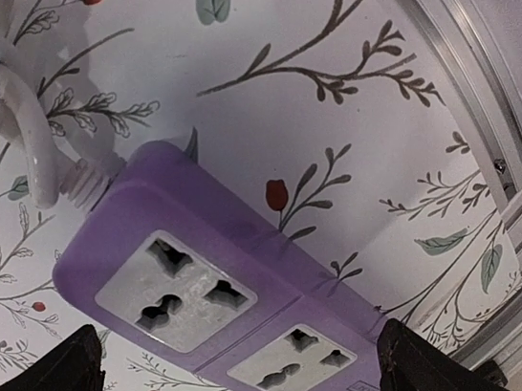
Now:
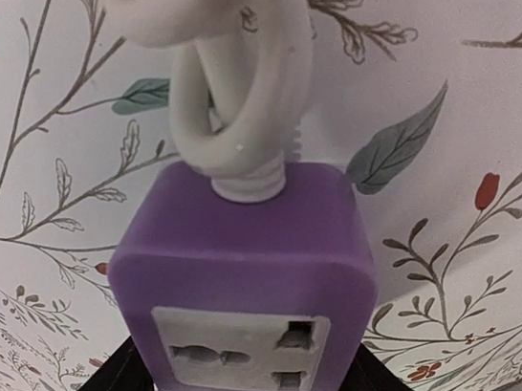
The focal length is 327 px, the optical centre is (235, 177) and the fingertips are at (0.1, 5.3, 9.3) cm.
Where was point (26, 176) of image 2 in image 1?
out of view
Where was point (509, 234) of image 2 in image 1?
[327, 223]
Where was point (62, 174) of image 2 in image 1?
out of view
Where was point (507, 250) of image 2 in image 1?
[335, 237]
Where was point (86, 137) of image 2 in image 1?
out of view
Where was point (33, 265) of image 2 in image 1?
out of view
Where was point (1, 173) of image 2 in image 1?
out of view
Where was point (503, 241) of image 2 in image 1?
[326, 229]
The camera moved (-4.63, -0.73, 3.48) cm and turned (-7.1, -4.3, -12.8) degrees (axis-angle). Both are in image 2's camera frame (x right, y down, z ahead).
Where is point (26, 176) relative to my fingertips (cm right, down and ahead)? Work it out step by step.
In image 1: out of view, so can't triangulate
Depth by eye ≈ 8.5 cm
Right of the camera ≈ -6.3 cm
Down from the camera ≈ 0.0 cm
From the fingertips = (right, down, depth) − fingertips = (-6.3, 0.0, 8.5) − (0.1, 5.3, 9.3) = (-6.4, -5.3, -0.8) cm
Between the fingers? no
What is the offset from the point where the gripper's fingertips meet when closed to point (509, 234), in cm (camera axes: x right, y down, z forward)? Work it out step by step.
In image 1: (327, 223)
Lens distortion: too large to triangulate
Depth by eye ≈ 7.5 cm
Right of the camera ≈ 8.4 cm
Down from the camera ≈ 1.7 cm
From the fingertips = (right, down, depth) − fingertips = (8.4, 1.7, 7.5) − (0.1, 5.3, 9.3) = (8.3, -3.6, -1.8) cm
Between the fingers? no
